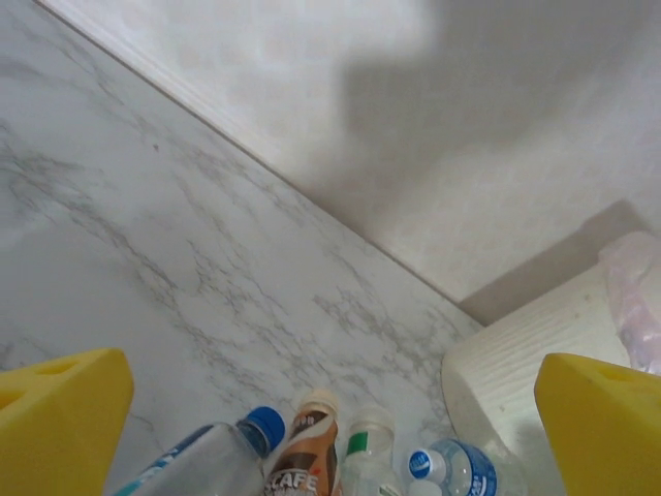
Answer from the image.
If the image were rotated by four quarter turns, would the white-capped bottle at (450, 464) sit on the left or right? right
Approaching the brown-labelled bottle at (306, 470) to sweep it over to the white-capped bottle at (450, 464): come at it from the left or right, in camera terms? left
